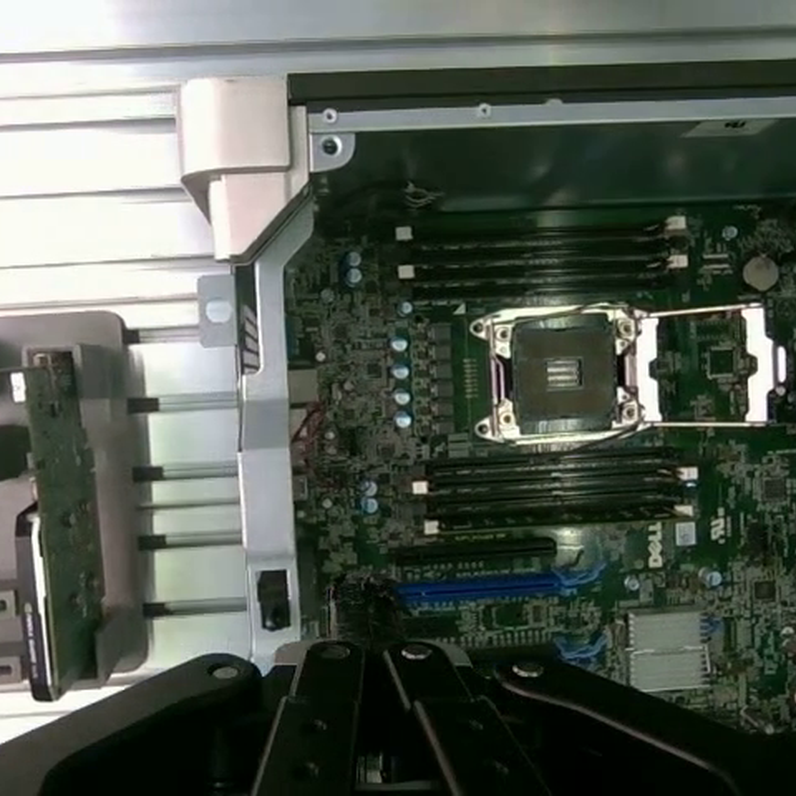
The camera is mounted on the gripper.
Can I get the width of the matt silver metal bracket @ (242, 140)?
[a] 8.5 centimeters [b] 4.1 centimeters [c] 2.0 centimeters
b
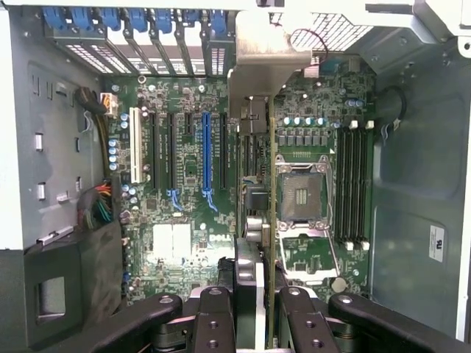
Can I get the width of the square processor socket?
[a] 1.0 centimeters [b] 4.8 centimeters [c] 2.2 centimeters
b
